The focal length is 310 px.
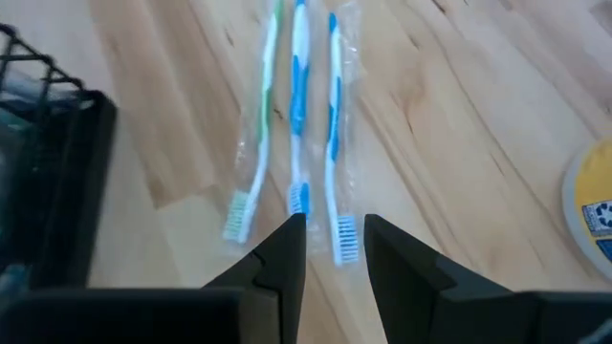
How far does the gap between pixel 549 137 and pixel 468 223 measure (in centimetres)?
8.7

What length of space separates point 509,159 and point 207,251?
20.8 cm

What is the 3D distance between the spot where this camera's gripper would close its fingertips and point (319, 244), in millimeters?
90

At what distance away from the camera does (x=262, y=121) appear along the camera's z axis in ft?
0.705

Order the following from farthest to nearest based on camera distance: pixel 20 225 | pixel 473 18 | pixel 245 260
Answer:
1. pixel 473 18
2. pixel 20 225
3. pixel 245 260

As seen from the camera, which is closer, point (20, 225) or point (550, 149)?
point (20, 225)

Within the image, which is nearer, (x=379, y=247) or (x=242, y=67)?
(x=379, y=247)

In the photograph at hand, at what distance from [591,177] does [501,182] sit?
4.4cm

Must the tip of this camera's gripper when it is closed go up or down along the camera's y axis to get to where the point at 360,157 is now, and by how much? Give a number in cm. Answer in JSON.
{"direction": "up", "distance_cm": 2.9}

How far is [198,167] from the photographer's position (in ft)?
0.697

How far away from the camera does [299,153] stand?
21.2cm

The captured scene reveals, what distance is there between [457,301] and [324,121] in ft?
0.584

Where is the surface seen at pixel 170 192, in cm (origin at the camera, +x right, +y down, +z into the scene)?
(-9.1, 1.3, 20.8)

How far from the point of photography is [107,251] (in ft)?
0.650

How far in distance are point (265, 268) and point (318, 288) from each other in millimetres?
132

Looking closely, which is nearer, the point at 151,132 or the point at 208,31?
the point at 151,132

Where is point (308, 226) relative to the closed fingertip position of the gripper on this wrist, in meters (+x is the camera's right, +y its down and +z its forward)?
(-0.009, 0.016, 0.089)

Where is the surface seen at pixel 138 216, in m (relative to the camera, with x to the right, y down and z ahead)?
(-0.111, 0.029, 0.204)

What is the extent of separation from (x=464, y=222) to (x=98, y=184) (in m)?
0.240

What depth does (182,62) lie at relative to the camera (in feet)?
0.779

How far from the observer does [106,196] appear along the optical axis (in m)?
0.209

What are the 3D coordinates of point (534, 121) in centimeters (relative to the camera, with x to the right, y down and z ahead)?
(15.9, -3.6, 21.4)

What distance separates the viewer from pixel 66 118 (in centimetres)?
19.5

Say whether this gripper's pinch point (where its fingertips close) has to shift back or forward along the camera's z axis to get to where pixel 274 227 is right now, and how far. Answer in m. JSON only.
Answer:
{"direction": "forward", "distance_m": 0.090}

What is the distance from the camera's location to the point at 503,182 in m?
0.203

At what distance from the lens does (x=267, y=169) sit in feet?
0.689

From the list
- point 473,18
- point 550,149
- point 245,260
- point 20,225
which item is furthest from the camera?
point 473,18
